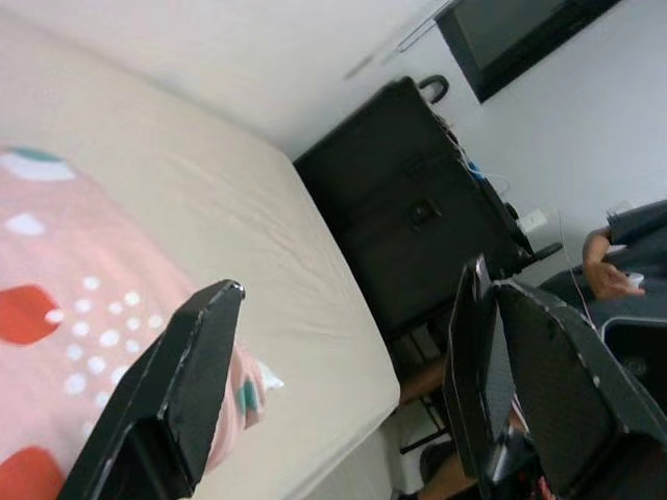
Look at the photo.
<question>Verify: pixel x=316, y=477 has smaller depth from the camera than pixel x=117, y=256.</question>
<answer>no</answer>
<question>Verify: pixel x=21, y=156 has smaller depth from the camera than pixel x=19, y=253.</question>
<answer>no</answer>
<question>Verify: pixel x=276, y=47 has smaller depth from the camera than pixel x=97, y=199.</question>
<answer>no</answer>
